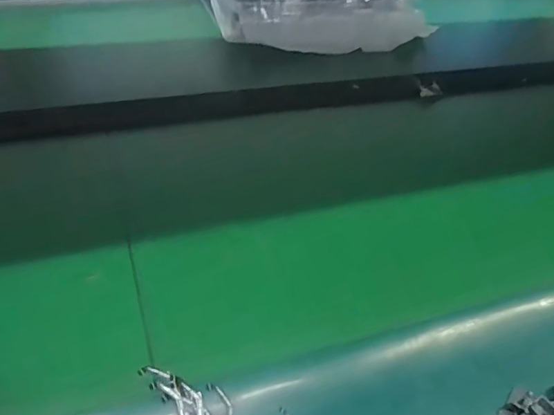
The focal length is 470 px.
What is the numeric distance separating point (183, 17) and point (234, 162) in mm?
333

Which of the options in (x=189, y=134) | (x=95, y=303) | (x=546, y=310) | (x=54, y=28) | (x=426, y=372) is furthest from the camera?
(x=54, y=28)

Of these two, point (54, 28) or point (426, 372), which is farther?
point (54, 28)

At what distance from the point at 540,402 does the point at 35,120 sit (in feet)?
1.70

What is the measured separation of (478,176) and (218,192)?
1.157 ft

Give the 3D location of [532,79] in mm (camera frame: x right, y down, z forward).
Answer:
(349, -174, 651)

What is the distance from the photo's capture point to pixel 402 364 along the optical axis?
12.56 inches

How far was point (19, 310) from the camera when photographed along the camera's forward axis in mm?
393

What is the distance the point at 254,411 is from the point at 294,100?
0.41 m

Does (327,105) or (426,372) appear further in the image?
(327,105)

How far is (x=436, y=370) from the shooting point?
0.32 meters

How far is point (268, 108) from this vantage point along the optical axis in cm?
59.9

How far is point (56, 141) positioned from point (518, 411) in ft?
1.62

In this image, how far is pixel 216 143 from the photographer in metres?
0.60

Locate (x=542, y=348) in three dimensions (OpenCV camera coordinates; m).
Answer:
(0.192, 0.102, 0.339)

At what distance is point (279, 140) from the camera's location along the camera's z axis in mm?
614

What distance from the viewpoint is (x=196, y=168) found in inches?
23.48

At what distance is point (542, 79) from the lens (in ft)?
2.17

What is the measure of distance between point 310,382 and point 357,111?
15.48 inches

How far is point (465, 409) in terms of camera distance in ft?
0.99

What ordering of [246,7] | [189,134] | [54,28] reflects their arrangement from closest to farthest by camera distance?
[189,134]
[246,7]
[54,28]

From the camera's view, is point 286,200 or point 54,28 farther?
point 54,28

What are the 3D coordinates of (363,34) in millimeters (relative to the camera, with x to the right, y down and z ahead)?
(124, -250, 686)
